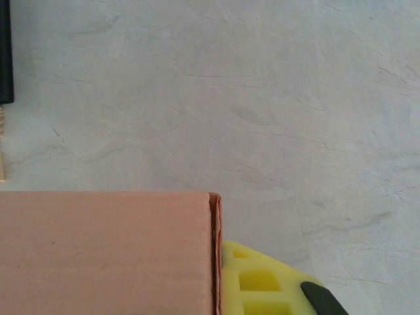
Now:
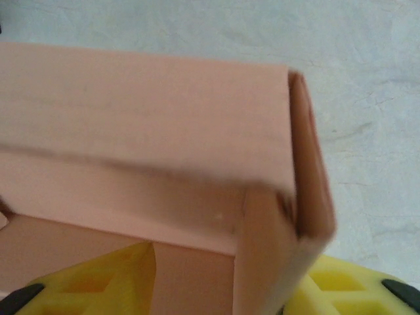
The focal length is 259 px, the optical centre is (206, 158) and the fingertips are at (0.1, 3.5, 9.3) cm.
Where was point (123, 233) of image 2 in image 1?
out of view
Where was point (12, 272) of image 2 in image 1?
out of view
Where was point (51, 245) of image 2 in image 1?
out of view
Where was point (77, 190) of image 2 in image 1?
out of view
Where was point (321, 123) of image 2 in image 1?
[334, 210]
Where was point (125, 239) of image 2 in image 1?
out of view
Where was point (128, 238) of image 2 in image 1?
out of view
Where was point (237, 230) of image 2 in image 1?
out of view
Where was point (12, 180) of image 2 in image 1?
out of view
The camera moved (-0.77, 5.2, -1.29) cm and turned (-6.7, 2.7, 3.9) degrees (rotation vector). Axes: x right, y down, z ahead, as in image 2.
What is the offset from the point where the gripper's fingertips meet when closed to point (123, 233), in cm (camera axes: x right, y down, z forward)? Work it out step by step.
In image 1: out of view, so can't triangulate
Depth by eye: about 14.1 cm
Right of the camera = (x - centre x) * depth / focal length = (123 - 206) * 14.1 / 259 = -4.5 cm
Down from the camera = (y - centre y) * depth / focal length = (233 - 158) * 14.1 / 259 = 4.1 cm
Offset = (right, down, depth) - fingertips = (-4.5, 4.1, 14.1) - (0.1, 3.5, 9.3) = (-4.6, 0.6, 4.8) cm
Is that point where the fingertips would close? no
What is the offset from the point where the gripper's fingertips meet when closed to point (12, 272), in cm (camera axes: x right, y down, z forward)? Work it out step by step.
In image 1: out of view, so can't triangulate
Depth by eye: about 13.0 cm
Right of the camera: about -9.9 cm
Down from the camera: about 5.8 cm
Offset = (right, down, depth) - fingertips = (-9.9, 5.8, 13.0) - (0.1, 3.5, 9.3) = (-10.0, 2.3, 3.7) cm
Is that point where the fingertips would close? no
